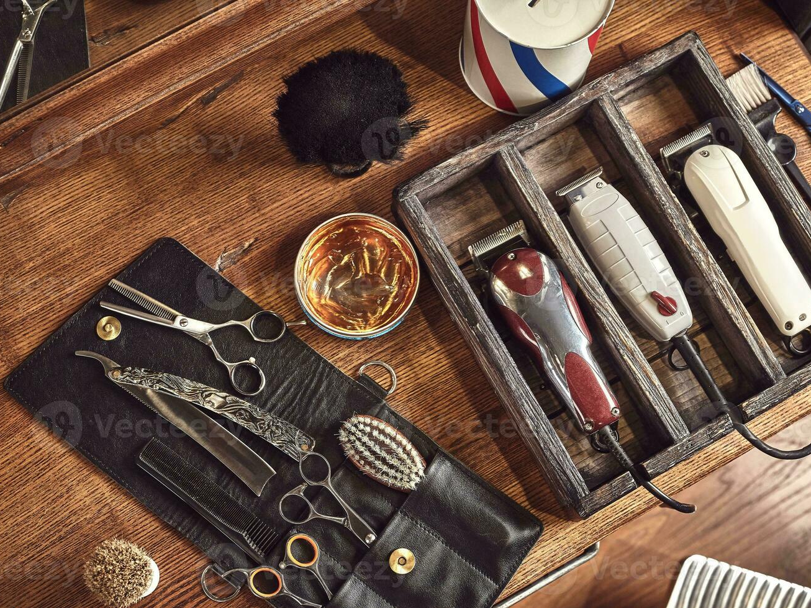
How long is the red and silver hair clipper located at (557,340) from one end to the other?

25.9 centimetres.

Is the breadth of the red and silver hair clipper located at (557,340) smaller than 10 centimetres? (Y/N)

Y.

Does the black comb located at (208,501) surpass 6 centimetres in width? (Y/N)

N.

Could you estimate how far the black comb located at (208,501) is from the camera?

76.1 centimetres.

